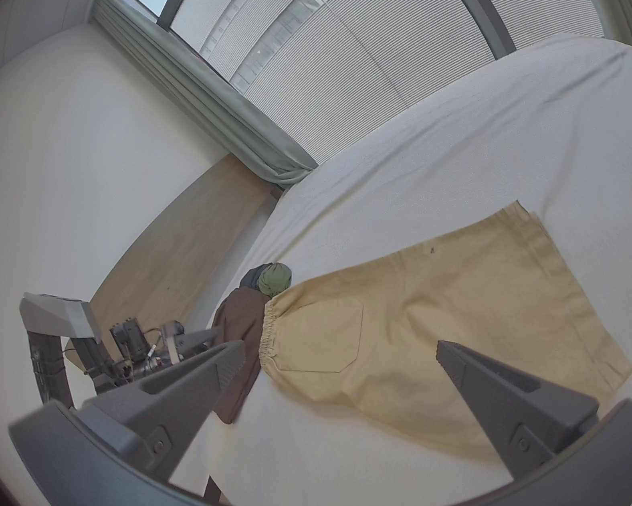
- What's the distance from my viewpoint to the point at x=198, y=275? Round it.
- 0.95 meters or so.
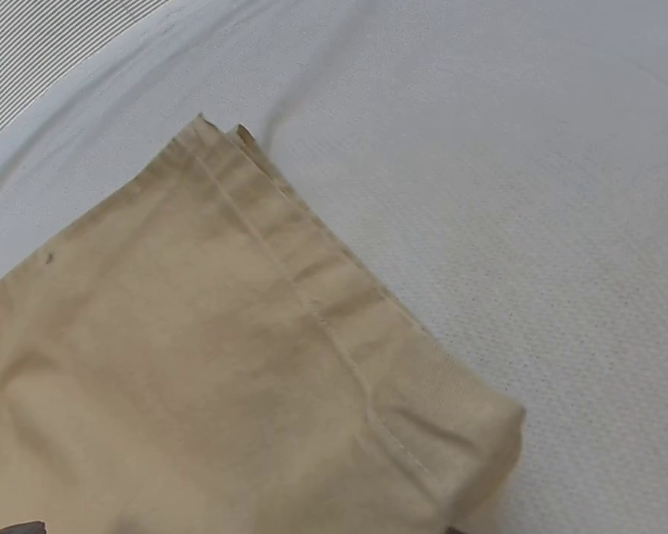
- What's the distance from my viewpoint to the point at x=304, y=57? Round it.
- 0.28 meters or so.
